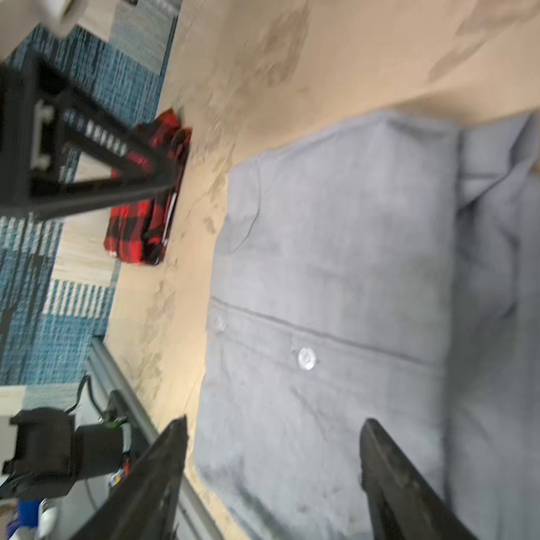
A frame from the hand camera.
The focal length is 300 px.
The sideways direction that takes the gripper toward the folded red-and-black plaid shirt at pixel x=146, y=219 is left.
With respect to the fingertips, the cloth at pixel x=336, y=280 shows up on the right side of the frame.
toward the folded red-and-black plaid shirt at pixel x=146, y=219, the camera-relative depth direction for the cloth at pixel x=336, y=280: farther
